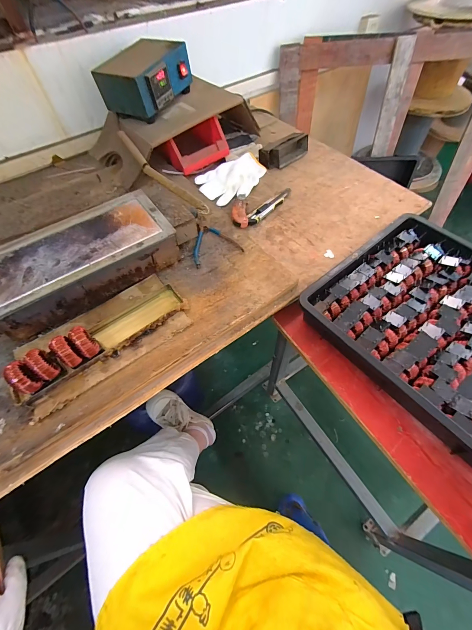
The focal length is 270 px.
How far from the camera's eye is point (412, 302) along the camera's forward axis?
1.683 ft

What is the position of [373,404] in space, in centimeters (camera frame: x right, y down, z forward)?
(24.5, 16.0, 47.6)

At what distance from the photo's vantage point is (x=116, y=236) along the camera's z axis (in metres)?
0.490

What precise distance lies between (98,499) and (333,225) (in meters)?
0.721

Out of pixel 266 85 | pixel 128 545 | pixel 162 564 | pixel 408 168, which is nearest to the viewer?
pixel 162 564

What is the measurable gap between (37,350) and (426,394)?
0.608m

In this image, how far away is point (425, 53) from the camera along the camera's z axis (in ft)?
3.243

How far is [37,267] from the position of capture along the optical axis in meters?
0.454

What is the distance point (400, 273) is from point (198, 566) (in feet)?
2.010

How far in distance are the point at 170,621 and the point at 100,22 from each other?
1.226 m

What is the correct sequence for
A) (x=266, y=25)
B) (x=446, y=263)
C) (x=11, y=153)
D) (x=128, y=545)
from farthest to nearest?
1. (x=266, y=25)
2. (x=11, y=153)
3. (x=446, y=263)
4. (x=128, y=545)

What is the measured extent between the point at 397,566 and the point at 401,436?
2.414ft

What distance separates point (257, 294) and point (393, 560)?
986 mm

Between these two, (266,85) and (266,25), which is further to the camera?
(266,85)

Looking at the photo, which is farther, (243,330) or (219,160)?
(219,160)

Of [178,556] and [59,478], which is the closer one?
[178,556]

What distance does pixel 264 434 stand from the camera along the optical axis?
1080 mm

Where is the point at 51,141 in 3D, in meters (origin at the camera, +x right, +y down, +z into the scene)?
(-0.522, -0.492, 0.755)

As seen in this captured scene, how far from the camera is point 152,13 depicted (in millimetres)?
746

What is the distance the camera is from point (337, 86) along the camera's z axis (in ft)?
3.880

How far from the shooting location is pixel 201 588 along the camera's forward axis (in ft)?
1.097

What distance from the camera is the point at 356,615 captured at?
0.322 metres

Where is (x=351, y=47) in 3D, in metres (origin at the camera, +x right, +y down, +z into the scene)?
(0.412, -0.955, 0.951)
